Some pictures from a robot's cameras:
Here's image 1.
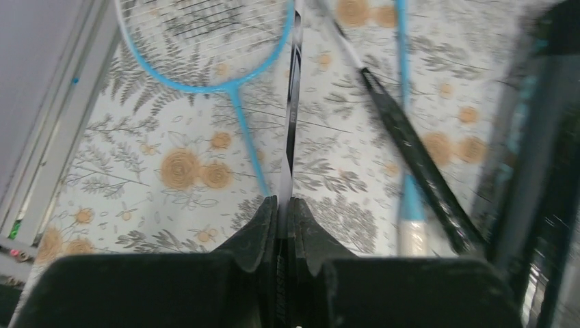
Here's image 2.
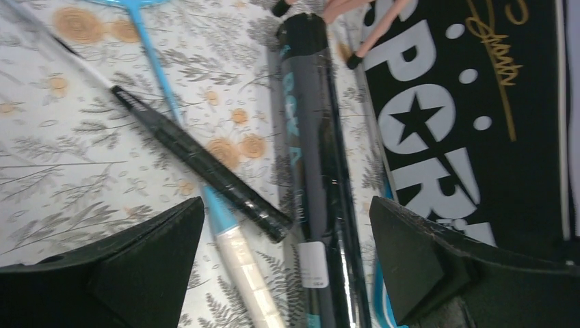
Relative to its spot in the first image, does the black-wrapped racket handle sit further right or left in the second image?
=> left
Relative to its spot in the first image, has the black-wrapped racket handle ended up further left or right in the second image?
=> left
